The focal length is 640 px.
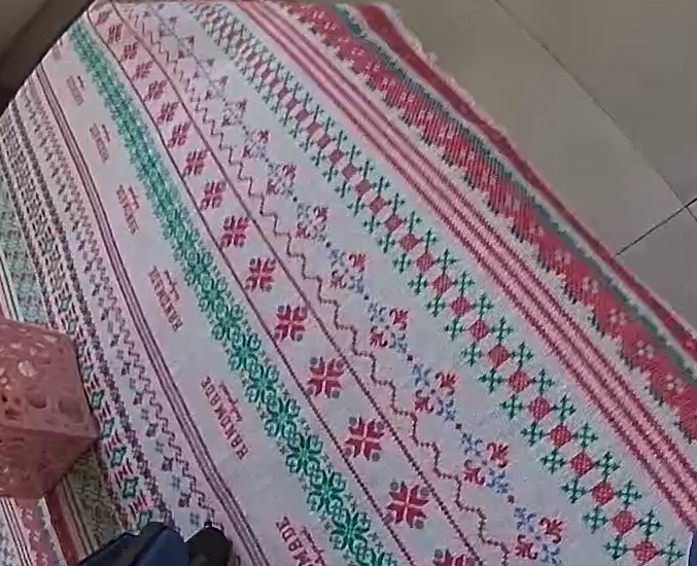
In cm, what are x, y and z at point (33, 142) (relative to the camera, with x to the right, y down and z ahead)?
(-23.6, -10.8, 42.4)

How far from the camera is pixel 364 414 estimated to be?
0.749ft

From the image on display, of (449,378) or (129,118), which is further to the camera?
(129,118)

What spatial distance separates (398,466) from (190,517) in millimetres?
105

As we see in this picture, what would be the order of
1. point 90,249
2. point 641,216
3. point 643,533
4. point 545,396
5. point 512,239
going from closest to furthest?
1. point 643,533
2. point 545,396
3. point 512,239
4. point 90,249
5. point 641,216

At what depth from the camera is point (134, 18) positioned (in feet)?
1.33

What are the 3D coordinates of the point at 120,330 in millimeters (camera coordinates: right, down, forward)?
(-119, 22, 316)

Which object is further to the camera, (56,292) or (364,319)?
(56,292)

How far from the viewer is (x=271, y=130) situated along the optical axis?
0.30m

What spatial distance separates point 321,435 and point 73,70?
352 mm

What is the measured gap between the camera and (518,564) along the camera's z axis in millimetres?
183

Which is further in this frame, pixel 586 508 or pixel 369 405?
pixel 369 405

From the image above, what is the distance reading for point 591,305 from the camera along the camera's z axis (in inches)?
7.93

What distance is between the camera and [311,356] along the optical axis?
9.74 inches

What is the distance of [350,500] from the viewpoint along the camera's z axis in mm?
222

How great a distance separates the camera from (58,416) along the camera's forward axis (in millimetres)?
291

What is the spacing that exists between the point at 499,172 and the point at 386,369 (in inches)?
3.55

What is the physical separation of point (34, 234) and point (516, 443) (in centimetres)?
34.7

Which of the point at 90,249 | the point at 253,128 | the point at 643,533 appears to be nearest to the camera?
the point at 643,533

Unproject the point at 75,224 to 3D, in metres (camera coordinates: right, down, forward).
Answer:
(-0.171, -0.039, 0.371)

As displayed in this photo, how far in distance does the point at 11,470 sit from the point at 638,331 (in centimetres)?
30.0

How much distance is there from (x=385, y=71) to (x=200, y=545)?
22.4 centimetres

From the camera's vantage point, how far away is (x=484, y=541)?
191 mm
